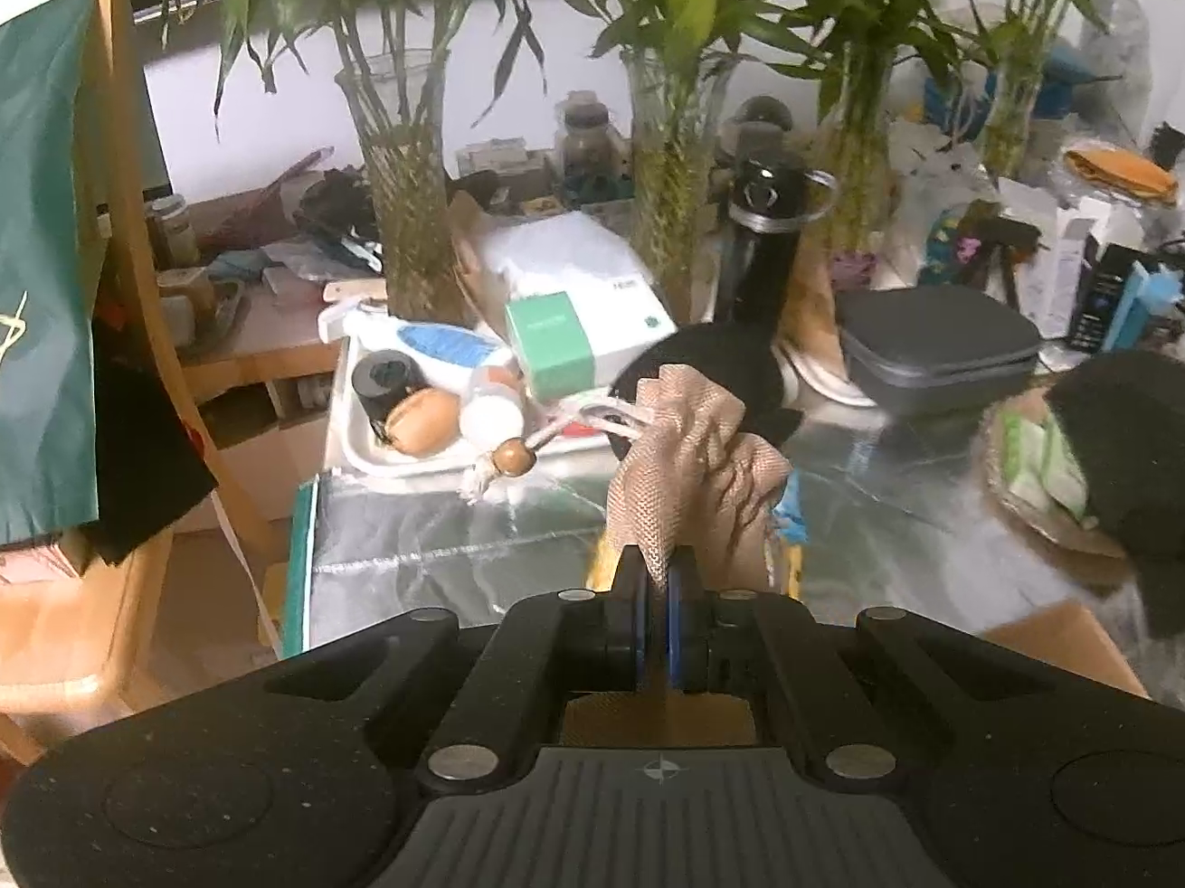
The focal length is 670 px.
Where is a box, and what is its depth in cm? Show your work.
Pixel: (573, 342)
Edge pixels: (516, 355), (666, 313)
Apparent size = √((666 − 516)² + (355 − 313)²) = 156 px
Physical size ≈ 13.5 cm
Depth = focal length × physical size ÷ apparent size = 670 × 13.5 ÷ 156 = 58.0 cm
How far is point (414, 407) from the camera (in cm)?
54.7
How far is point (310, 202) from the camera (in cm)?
81.1
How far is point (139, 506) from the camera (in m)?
0.498
